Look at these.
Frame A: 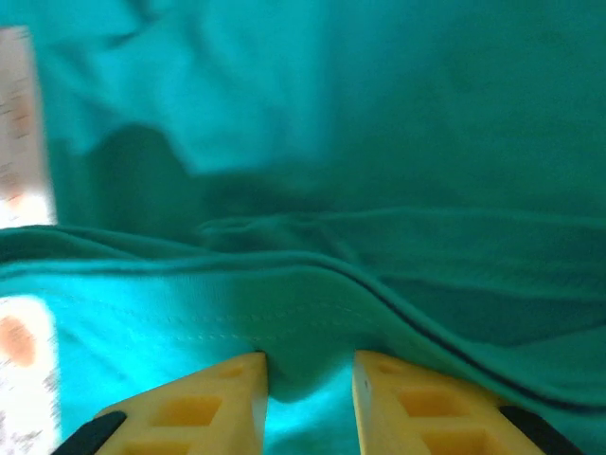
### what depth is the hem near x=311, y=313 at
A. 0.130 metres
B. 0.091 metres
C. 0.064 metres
B

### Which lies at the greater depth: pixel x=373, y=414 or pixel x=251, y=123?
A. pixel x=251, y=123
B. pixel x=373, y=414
A

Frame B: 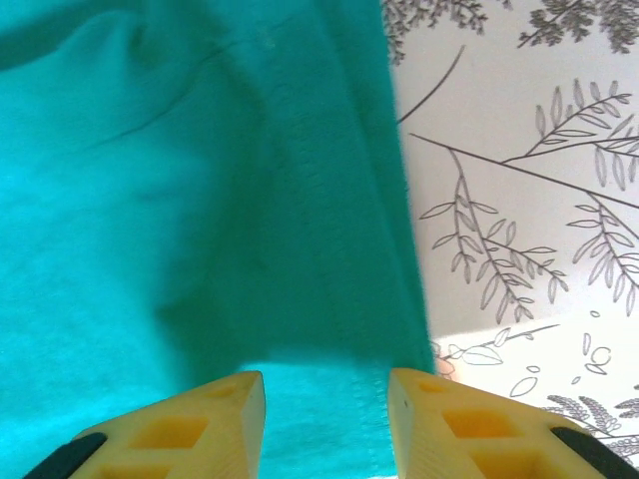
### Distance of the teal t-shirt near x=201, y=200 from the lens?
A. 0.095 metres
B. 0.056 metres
A

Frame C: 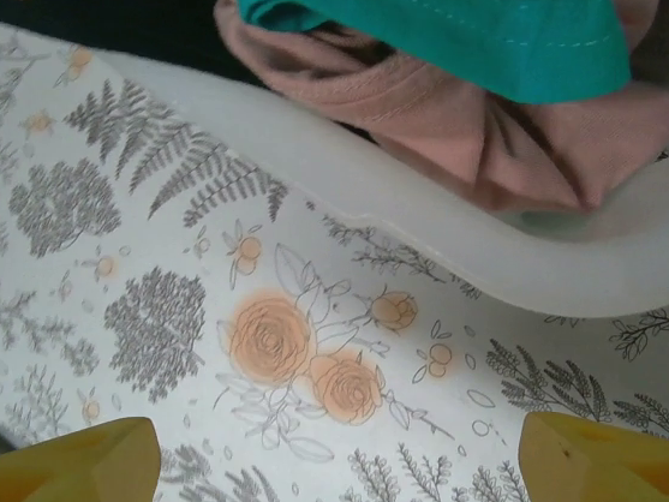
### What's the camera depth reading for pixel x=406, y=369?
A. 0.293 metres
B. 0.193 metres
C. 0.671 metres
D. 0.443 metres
B

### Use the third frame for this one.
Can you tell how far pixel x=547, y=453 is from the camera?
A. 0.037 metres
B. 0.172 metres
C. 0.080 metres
C

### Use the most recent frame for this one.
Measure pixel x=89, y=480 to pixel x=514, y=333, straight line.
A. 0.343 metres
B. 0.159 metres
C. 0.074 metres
B

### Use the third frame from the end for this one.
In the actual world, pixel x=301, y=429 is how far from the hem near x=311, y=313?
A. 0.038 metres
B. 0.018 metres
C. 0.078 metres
A

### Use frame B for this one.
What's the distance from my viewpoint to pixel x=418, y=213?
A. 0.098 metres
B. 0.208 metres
A

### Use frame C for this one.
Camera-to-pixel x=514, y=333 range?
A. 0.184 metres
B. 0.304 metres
A

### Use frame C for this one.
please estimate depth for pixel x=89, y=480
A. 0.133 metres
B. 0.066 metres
B

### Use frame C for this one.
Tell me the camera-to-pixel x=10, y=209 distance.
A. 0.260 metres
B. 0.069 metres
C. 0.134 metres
A

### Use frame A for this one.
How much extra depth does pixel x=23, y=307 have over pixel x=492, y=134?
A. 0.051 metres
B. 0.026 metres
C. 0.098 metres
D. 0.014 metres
C

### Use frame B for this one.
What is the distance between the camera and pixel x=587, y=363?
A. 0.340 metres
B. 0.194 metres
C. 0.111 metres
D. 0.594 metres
C

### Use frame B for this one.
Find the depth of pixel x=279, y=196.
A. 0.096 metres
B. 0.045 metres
A

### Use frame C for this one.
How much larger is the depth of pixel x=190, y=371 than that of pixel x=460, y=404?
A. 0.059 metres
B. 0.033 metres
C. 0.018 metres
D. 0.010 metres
B

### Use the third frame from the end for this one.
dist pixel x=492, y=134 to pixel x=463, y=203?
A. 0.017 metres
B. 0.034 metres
A

